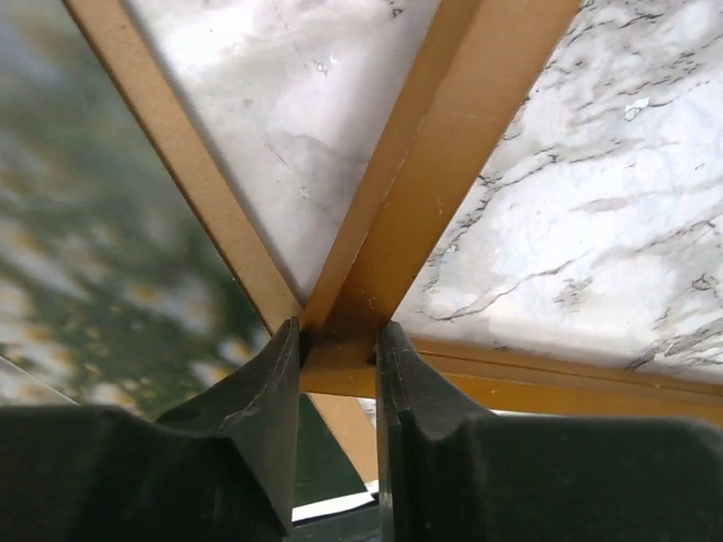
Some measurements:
**Now find how far point (438, 325) is from point (280, 486).
(A) 10.0 cm (B) 17.3 cm**
A

**Depth-wise, point (438, 325) or point (296, 340): which comes first?
(A) point (438, 325) (B) point (296, 340)**
B

**Figure out whether point (592, 506) or point (288, 408) is nearer the camera.
(A) point (592, 506) (B) point (288, 408)**
A

**How far off is point (280, 486) from whoever took this picture?
(A) 17.1 cm (B) 9.4 cm (C) 2.8 cm (D) 5.1 cm**
B

**From where the camera sits, does point (172, 422) lie nearer than point (50, 63)?
(A) No (B) Yes**
B

**how far apart point (592, 506) and point (288, 408)
(A) 8.4 cm (B) 12.5 cm**
A

